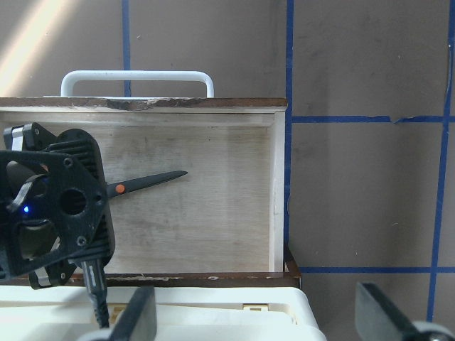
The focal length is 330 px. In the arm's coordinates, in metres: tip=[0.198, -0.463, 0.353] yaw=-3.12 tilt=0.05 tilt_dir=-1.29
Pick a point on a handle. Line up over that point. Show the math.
Handle: pixel (73, 77)
Spot straight below the gripper: (243, 209)
Gap right in the image ≈ -0.178 m
Gap up in the image ≈ 0.149 m
Image right, in the arm's axes = (cos(yaw), sin(yaw)) = (cos(-3.12), sin(-3.12)) = (-1.000, -0.022)
Image up, in the arm's axes = (-sin(yaw), cos(yaw)) = (0.022, -1.000)
Move = gap right · image right + gap up · image up = -0.178 · (-1.000, -0.022) + 0.149 · (0.022, -1.000) = (0.181, -0.145) m
Goal = tip + move = (0.198, -0.463) + (0.181, -0.145) = (0.379, -0.608) m
Length of the move = √(0.181² + (-0.145)²) = 0.232 m
Lined up already (within 0.02 m)? 0.232 ≥ 0.02, so no
